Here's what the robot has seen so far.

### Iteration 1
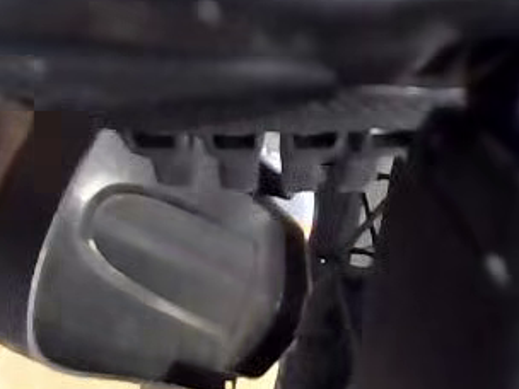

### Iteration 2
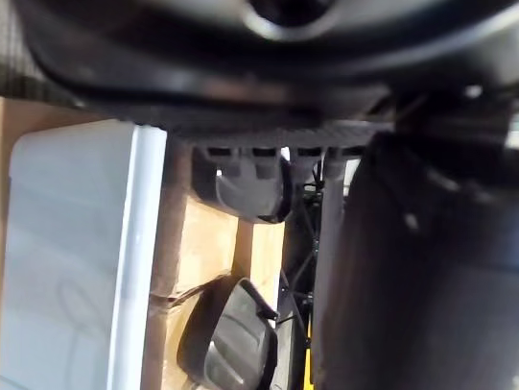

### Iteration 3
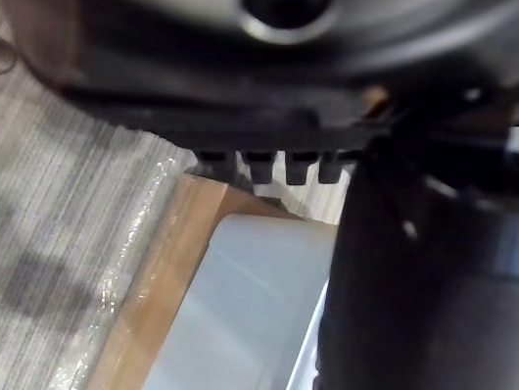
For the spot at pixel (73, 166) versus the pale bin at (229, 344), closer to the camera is the pale bin at (229, 344).
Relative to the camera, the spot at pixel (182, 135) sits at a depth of 7.5 cm.
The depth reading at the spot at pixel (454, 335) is 4.2 cm.
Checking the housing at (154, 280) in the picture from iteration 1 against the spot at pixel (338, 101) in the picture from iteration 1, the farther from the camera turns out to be the housing at (154, 280) in the picture from iteration 1.
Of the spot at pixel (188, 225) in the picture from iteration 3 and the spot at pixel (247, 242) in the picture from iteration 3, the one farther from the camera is the spot at pixel (188, 225) in the picture from iteration 3.
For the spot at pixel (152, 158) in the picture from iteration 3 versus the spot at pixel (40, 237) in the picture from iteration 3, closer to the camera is the spot at pixel (40, 237) in the picture from iteration 3.
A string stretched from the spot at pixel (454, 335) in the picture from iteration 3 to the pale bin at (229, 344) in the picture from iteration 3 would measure 43.4 cm.
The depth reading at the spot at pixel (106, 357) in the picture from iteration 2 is 34.2 cm.
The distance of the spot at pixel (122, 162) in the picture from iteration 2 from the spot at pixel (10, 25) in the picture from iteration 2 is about 60.1 cm.
